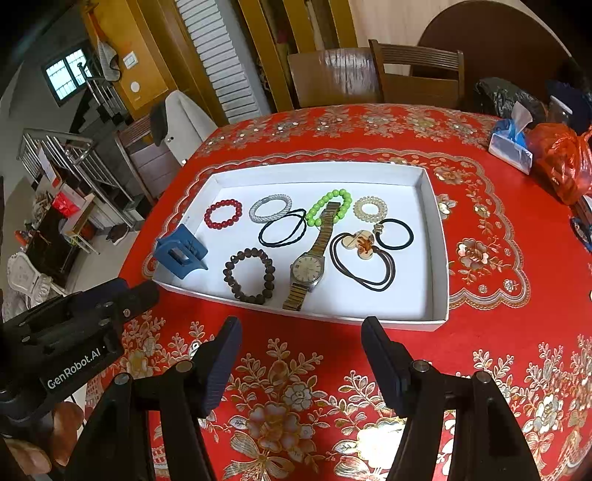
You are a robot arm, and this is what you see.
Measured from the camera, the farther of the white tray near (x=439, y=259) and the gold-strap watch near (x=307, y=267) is the gold-strap watch.
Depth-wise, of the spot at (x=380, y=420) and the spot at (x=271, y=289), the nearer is the spot at (x=380, y=420).
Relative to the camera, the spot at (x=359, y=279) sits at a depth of 8.9 in.
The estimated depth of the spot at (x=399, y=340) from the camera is 7.4 in.
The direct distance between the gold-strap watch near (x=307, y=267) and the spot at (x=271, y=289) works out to 1.8 in.
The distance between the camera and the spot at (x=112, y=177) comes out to 59.1 in.
